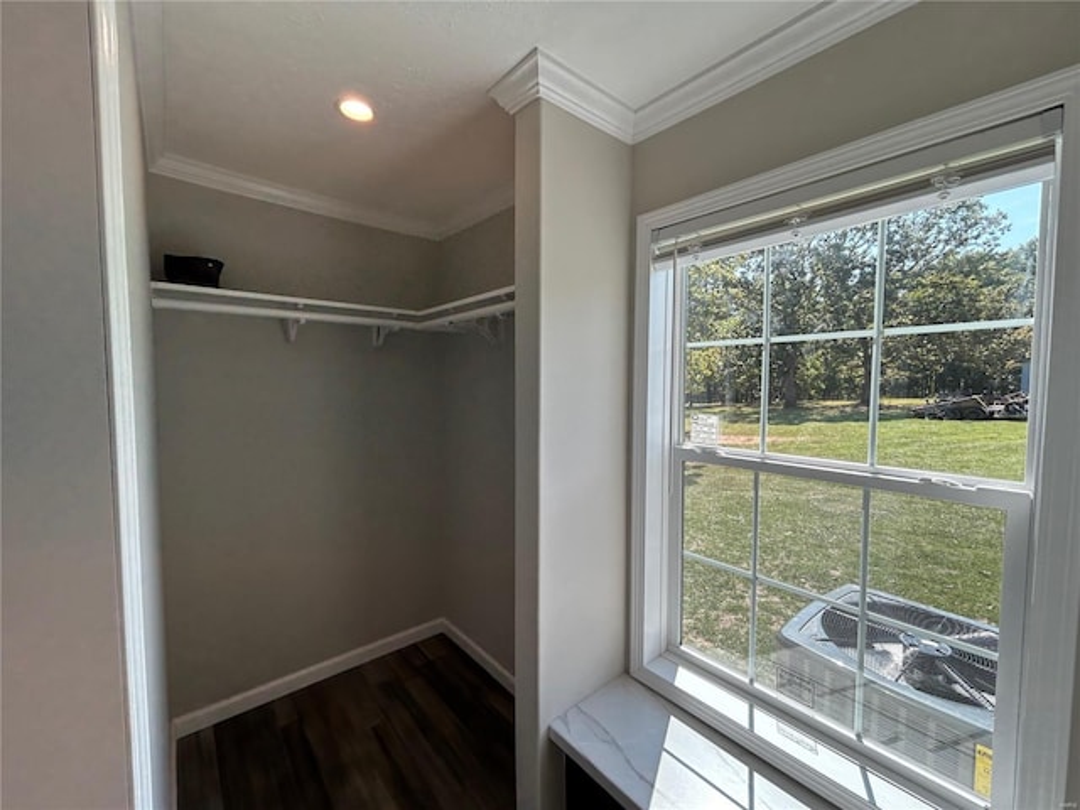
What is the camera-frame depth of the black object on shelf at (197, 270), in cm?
163.9
